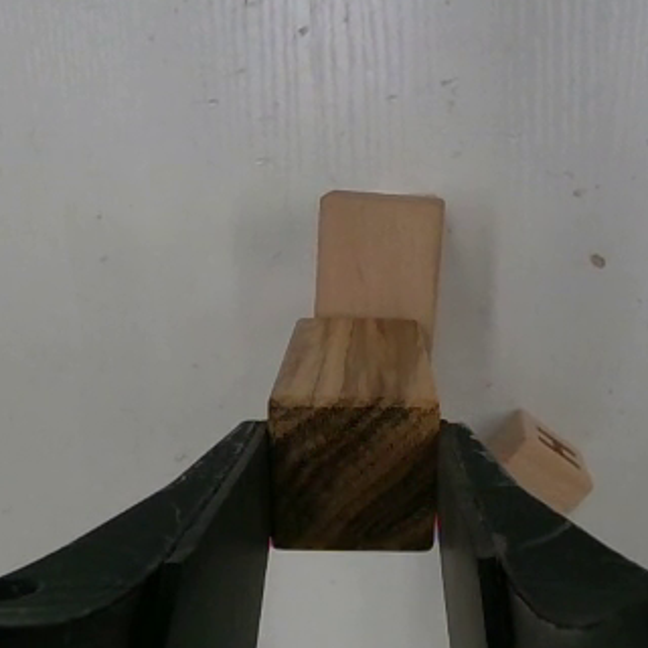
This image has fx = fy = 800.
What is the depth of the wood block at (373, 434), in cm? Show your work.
Actual size ~ 2.9 cm
Edge pixels: (270, 434), (436, 434)
Apparent size = 436 - 270 = 166 px
Depth = focal length * actual size / apparent size = 800 * 2.9 / 166 = 14.0 cm
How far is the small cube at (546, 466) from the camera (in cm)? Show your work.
Actual size ~ 3.8 cm
Edge pixels: (503, 423), (581, 501)
Apparent size = sqrt((581 - 503)**2 + (501 - 423)**2) = 110 px
Depth = focal length * actual size / apparent size = 800 * 3.8 / 110 = 27.6 cm
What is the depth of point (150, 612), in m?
0.073
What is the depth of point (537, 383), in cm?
28.8
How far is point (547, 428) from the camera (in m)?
0.292
